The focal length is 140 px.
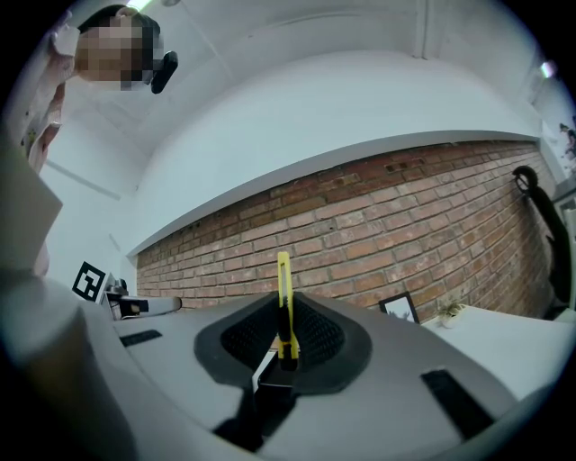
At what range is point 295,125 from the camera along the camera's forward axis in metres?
0.536

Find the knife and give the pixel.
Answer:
(284,289)

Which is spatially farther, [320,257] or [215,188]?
[215,188]

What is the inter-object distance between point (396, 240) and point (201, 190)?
90.0 centimetres

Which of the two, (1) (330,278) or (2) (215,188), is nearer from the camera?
(1) (330,278)

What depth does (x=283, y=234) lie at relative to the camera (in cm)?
56.4

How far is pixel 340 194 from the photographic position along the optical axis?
53.5 centimetres

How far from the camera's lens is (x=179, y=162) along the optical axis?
843mm

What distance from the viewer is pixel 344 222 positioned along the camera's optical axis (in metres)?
0.500

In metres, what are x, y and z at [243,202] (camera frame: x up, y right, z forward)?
(0.137, -0.239, 0.686)

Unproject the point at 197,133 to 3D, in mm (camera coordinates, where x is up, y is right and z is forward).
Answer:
(818, -791, 901)

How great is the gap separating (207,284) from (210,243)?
8.61 inches

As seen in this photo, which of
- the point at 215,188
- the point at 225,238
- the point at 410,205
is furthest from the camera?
the point at 225,238

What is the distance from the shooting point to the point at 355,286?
424mm

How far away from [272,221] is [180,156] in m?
1.052

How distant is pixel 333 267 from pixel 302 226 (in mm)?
201

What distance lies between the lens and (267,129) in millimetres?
589

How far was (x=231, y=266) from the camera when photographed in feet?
1.979
